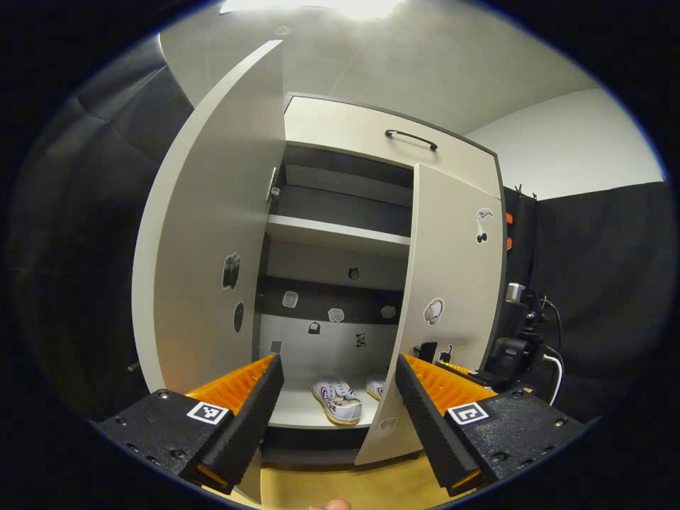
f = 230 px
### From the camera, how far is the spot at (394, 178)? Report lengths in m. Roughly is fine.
0.47 metres

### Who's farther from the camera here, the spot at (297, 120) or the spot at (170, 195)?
The spot at (297, 120)

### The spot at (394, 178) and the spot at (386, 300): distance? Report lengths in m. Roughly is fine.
0.39 metres

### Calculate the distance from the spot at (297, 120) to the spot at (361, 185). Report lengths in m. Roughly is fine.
0.26 metres

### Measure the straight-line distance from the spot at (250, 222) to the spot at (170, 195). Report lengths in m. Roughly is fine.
0.18 metres

